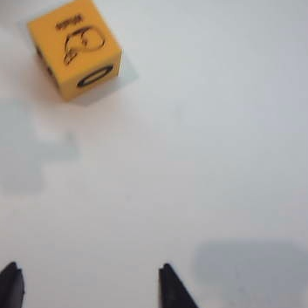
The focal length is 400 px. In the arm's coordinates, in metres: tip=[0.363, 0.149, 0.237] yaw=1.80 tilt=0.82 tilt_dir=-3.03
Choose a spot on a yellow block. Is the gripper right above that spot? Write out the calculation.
Yellow block: pixel (74, 47)
Spot straight below the gripper: (84, 246)
Error right in the image ≈ -0.014 m
Error up in the image ≈ 0.133 m
Image right, in the arm's axes = (cos(yaw), sin(yaw)) = (cos(1.80), sin(1.80)) = (-0.227, 0.974)
Image up, in the arm's axes = (-sin(yaw), cos(yaw)) = (-0.974, -0.227)
Move = error right · image right + error up · image up = -0.014 · (-0.227, 0.974) + 0.133 · (-0.974, -0.227) = (-0.126, -0.044) m
New position = tip + move = (0.363, 0.149) + (-0.126, -0.044) = (0.237, 0.105) m
Distance to move = √((-0.126)² + (-0.044)²) = 0.133 m
Lined up (within 0.02 m)? 0.133 ≥ 0.02, so no
